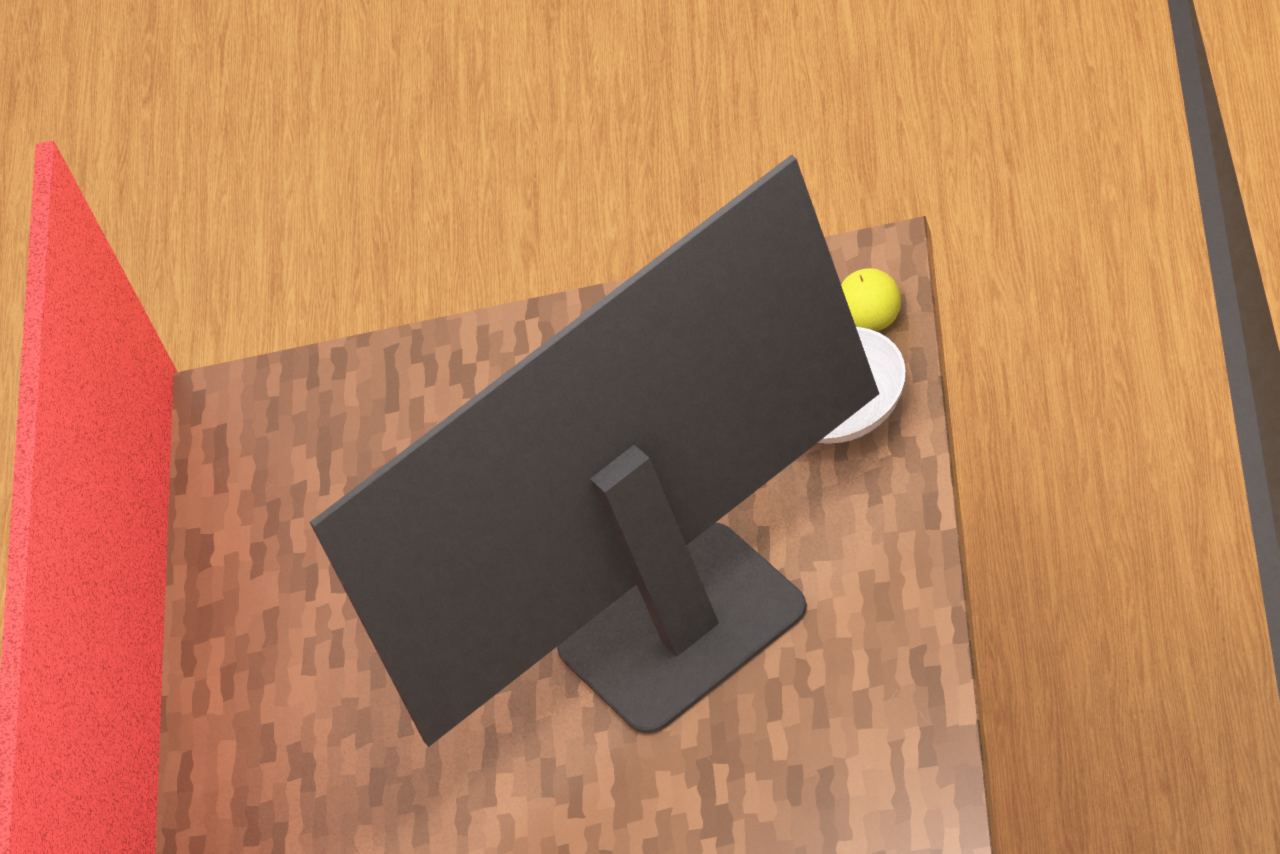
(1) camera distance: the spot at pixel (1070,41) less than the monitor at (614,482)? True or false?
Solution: false
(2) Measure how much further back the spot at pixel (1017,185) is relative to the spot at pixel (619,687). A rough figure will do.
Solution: 1.4 m
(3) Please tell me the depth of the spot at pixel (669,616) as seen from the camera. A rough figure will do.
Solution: 4.5 m
